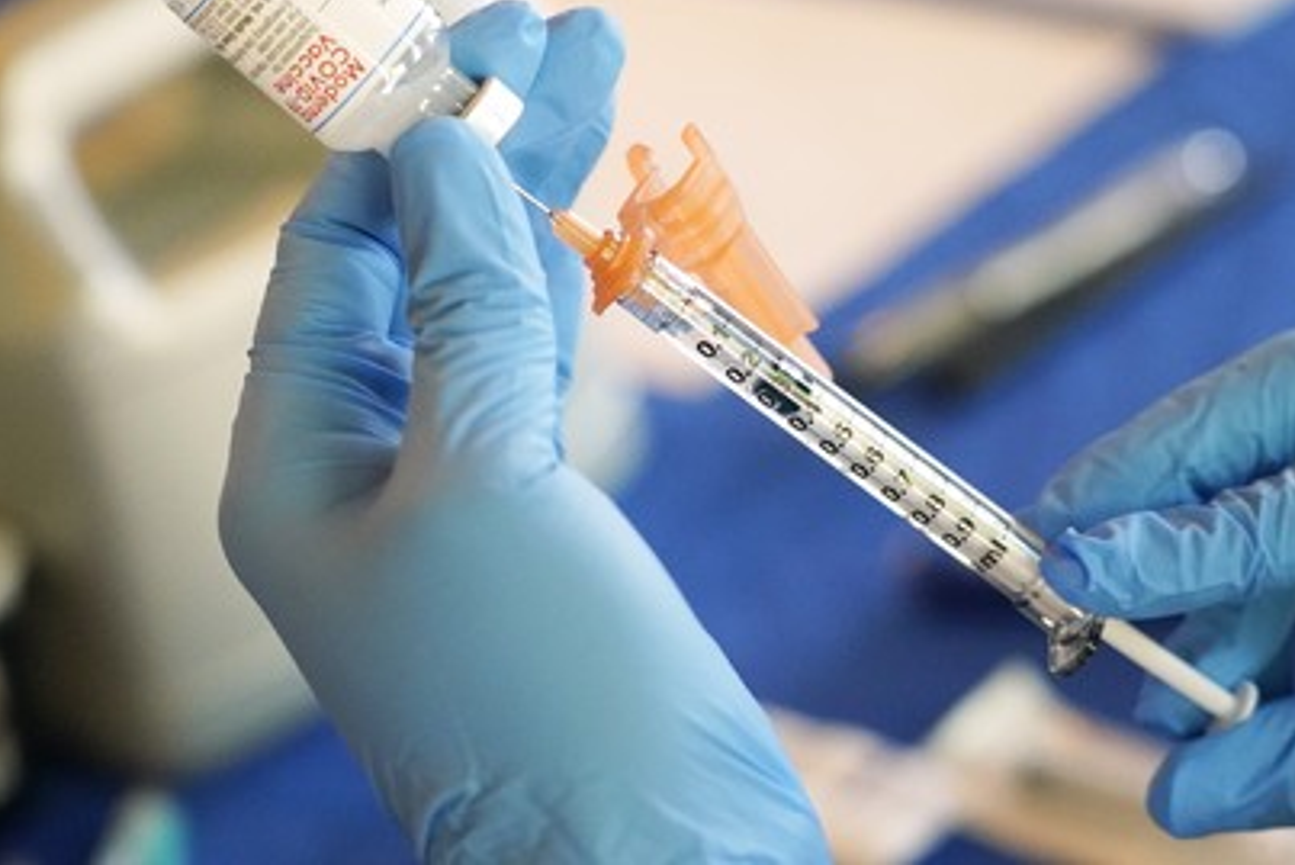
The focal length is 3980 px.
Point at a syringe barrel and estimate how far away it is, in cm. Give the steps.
Pixel: (866, 455)
Edges: (647, 274), (1097, 641)
Apparent size = √((1097 − 647)² + (641 − 274)²) = 581 px
True size ≈ 8.5 cm
Depth = focal length × true size ÷ apparent size = 3980 × 8.5 ÷ 581 = 58.2 cm
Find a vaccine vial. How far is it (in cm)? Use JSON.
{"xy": [326, 27], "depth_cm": 53.9}
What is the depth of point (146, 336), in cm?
71.6
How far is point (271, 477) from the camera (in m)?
0.567
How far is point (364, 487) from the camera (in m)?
0.566
